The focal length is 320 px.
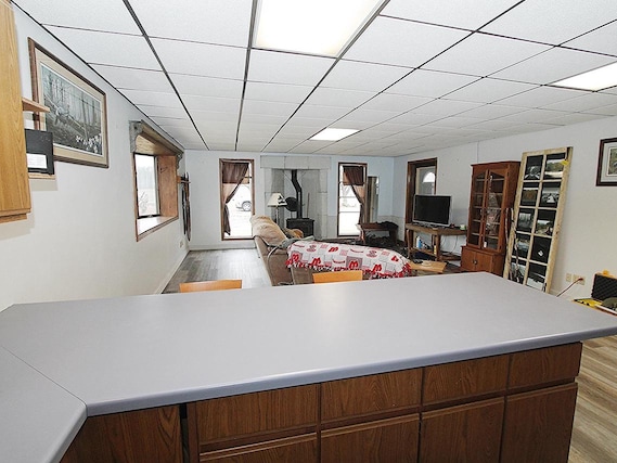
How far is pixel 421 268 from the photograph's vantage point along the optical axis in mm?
3639

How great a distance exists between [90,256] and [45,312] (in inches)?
42.6

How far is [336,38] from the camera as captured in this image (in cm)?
182

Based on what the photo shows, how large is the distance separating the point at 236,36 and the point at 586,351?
3808mm

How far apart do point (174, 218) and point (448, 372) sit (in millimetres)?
5132

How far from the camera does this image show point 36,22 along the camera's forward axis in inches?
67.1

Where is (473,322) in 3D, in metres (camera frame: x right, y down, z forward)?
(0.68, 0.38, 1.31)

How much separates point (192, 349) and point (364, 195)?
764 cm

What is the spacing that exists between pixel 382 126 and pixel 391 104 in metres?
1.09

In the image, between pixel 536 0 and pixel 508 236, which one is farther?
pixel 508 236

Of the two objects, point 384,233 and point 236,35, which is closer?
point 236,35

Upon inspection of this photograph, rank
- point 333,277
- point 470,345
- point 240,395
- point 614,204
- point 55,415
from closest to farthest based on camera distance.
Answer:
point 55,415 → point 240,395 → point 470,345 → point 333,277 → point 614,204

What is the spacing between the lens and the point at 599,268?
12.1ft

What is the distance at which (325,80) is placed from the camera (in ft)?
8.11

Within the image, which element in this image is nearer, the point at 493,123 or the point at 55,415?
the point at 55,415

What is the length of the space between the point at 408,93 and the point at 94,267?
9.53 feet

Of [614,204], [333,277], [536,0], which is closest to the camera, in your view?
[536,0]

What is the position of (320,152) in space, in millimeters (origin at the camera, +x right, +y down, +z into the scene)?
(275, -1815, 7298)

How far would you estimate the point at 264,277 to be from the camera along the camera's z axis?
523cm

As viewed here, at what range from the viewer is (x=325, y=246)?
379 cm

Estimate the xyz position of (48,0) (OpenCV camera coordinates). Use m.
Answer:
(-1.20, -1.07, 1.49)

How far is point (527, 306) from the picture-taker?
58.9 inches

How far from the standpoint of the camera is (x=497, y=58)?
79.1 inches
